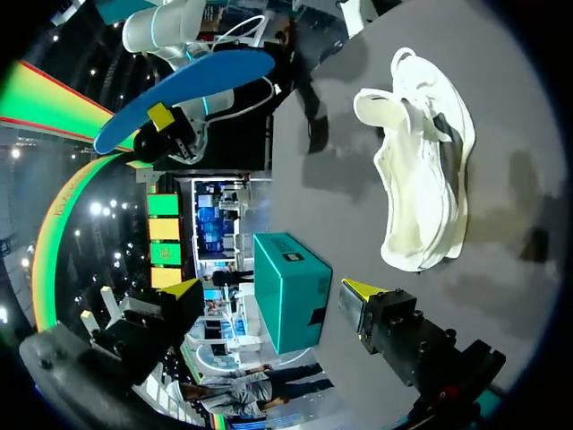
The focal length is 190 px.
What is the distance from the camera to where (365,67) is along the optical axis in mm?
288

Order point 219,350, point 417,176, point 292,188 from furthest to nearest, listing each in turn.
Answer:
1. point 219,350
2. point 292,188
3. point 417,176

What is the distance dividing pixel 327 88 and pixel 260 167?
7.047 feet

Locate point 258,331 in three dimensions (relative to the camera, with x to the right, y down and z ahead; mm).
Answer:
(-648, 3748, 5124)

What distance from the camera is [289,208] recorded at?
0.768 m

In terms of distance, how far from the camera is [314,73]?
0.499m

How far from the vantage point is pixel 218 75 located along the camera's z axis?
177 mm

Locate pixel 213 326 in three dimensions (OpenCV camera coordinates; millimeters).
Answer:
(-2236, 3884, 5383)

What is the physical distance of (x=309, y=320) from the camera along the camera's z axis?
1.564 feet

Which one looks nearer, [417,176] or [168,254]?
[417,176]

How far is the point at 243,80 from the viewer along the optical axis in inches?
8.39

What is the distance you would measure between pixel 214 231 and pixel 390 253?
22.004 feet

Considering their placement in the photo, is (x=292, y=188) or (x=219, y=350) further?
(x=219, y=350)

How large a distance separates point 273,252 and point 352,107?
1.530 feet

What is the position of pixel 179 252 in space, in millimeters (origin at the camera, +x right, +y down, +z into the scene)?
(-3768, 1479, 6401)

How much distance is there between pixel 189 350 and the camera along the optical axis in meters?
5.066

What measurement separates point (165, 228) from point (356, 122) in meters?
7.408

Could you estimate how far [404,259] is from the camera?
0.487 ft

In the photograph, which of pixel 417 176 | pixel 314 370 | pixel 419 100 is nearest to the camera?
pixel 419 100

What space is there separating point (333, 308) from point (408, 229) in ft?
1.213

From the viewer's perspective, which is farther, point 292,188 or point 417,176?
point 292,188

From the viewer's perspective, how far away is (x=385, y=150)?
17.2 centimetres

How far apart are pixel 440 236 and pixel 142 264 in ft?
26.087
